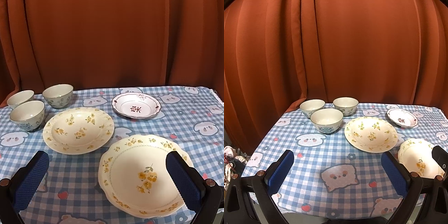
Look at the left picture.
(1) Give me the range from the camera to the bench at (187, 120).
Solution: 46.7 cm
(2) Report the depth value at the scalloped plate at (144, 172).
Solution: 29.4 cm
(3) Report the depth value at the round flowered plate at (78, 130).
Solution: 41.5 cm
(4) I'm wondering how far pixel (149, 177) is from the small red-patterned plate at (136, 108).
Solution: 28.5 cm
